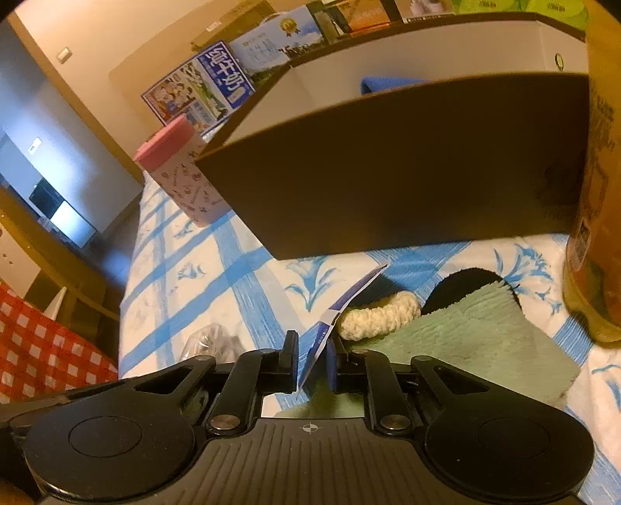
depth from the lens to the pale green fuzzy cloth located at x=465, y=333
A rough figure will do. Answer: 4in or so.
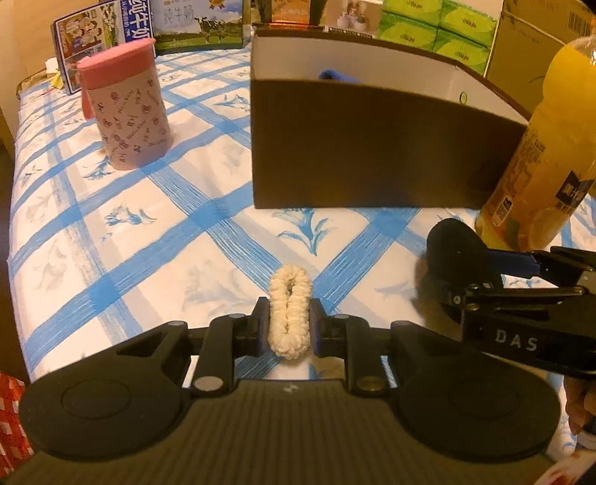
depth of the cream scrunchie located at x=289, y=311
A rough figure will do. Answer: 6in or so.
